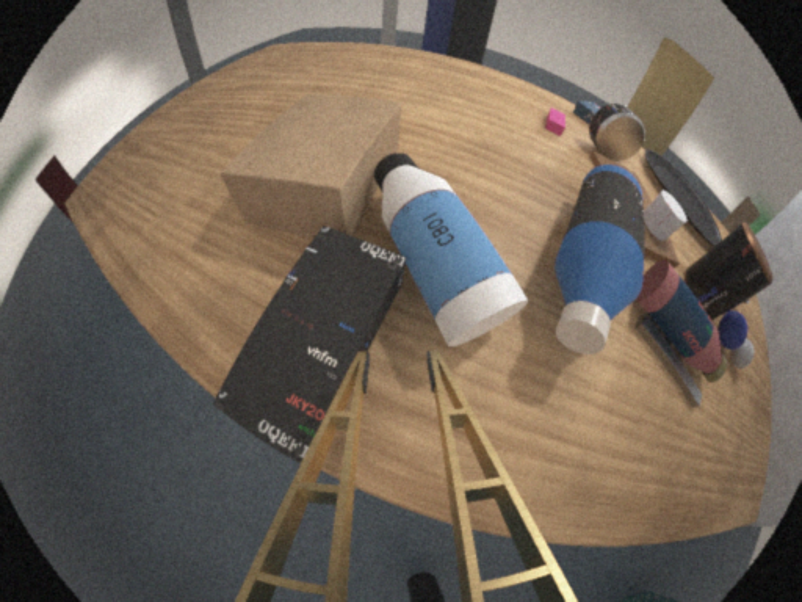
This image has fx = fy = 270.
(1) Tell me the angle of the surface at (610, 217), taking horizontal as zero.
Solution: approx. 28°
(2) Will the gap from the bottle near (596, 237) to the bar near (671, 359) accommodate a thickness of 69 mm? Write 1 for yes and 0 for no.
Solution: 0
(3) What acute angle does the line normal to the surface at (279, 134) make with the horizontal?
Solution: approx. 90°
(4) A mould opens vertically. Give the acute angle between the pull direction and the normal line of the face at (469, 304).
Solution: approx. 37°
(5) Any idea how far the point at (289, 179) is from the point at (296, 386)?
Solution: approx. 106 mm
